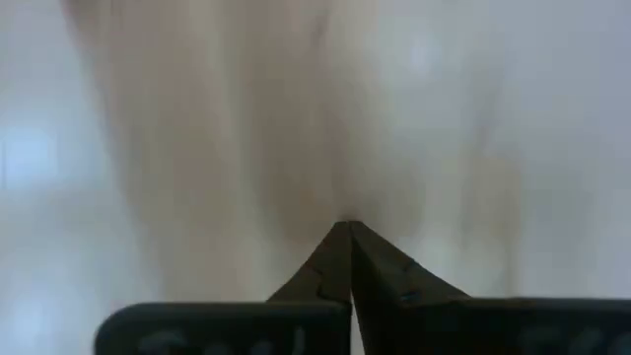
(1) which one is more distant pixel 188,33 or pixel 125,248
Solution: Pixel 125,248
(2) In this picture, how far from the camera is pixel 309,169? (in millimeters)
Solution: 98 mm
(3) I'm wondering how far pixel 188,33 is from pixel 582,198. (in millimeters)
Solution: 125 mm
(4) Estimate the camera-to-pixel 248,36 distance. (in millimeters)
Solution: 88 mm
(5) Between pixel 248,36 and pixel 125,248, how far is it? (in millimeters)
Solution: 82 mm
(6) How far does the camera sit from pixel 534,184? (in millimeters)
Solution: 95 mm
